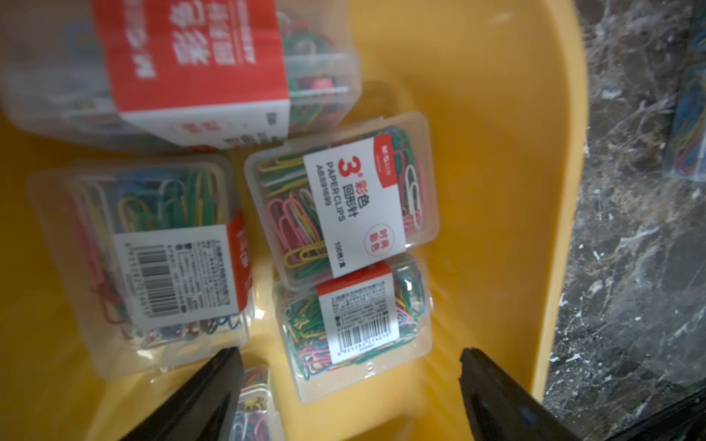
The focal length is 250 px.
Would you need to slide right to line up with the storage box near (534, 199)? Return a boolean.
true
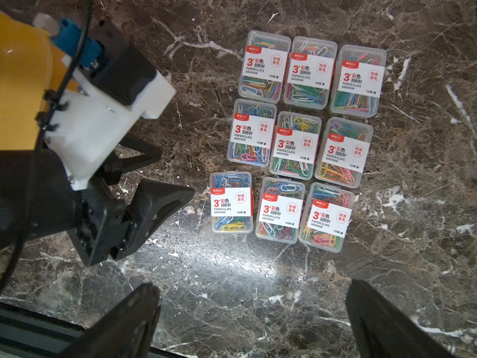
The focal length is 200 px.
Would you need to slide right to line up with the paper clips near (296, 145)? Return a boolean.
true
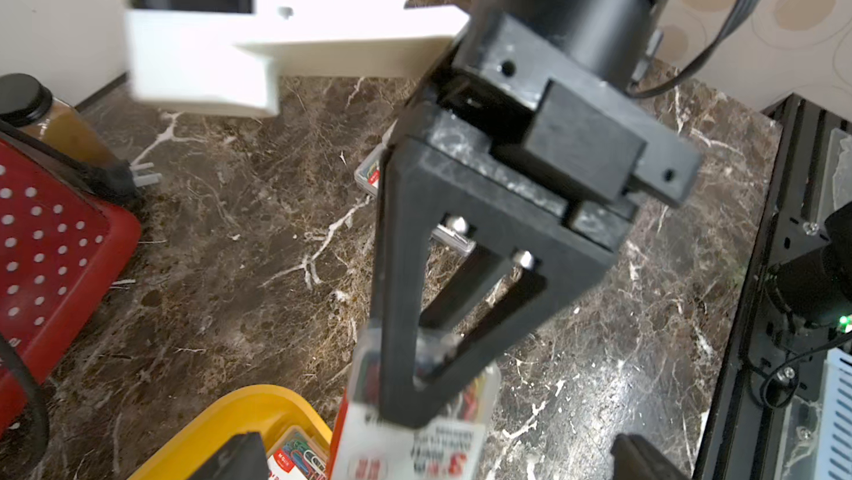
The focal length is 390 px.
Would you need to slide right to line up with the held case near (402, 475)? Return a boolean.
false
